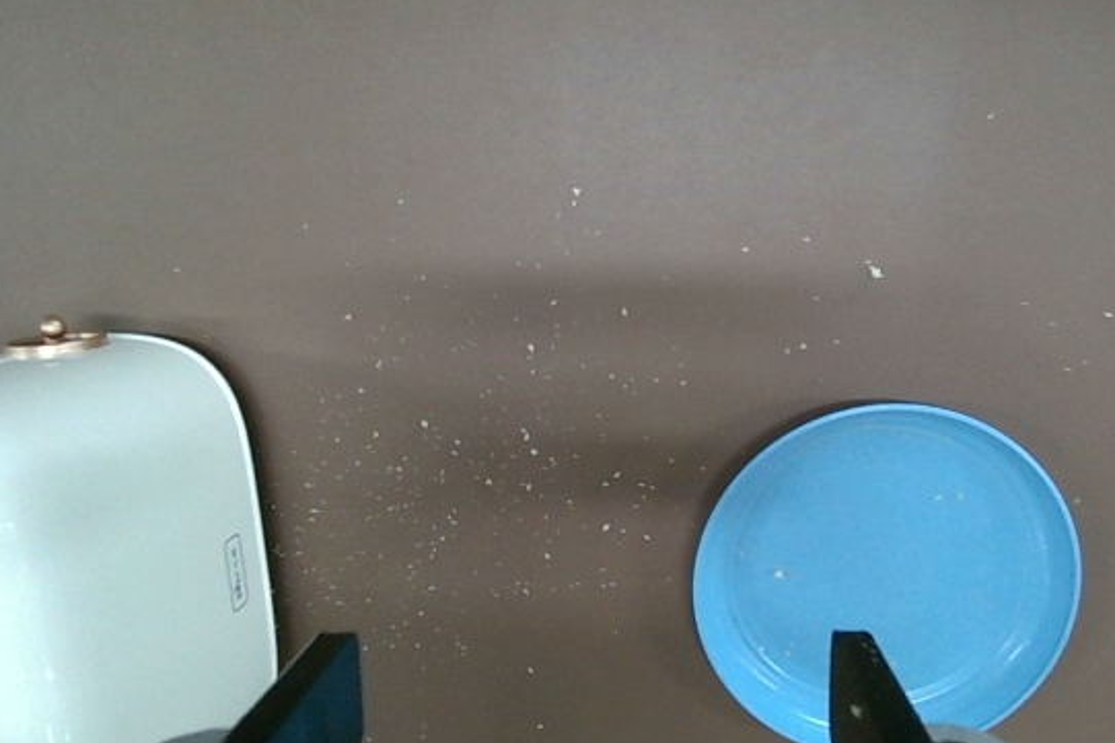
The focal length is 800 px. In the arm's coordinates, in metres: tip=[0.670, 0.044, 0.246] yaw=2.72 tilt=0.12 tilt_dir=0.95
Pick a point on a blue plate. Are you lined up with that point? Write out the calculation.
Blue plate: at (895, 521)
Going straight down, the gripper lands at: (640, 364)
Offset right in the image ≈ 0.133 m
Offset up in the image ≈ -0.086 m
Image right, in the arm's axes = (cos(yaw), sin(yaw)) = (cos(2.72), sin(2.72)) = (-0.912, 0.409)
Image up, in the arm's axes = (-sin(yaw), cos(yaw)) = (-0.409, -0.912)
Move = offset right × image right + offset up × image up = 0.133 × (-0.912, 0.409) + (-0.086) × (-0.409, -0.912) = (-0.086, 0.133) m
Goal = tip + move = (0.670, 0.044) + (-0.086, 0.133) = (0.584, 0.177) m
Distance to move = √((-0.086)² + 0.133²) = 0.158 m
Lined up (within 0.02 m)? 0.158 ≥ 0.02, so no
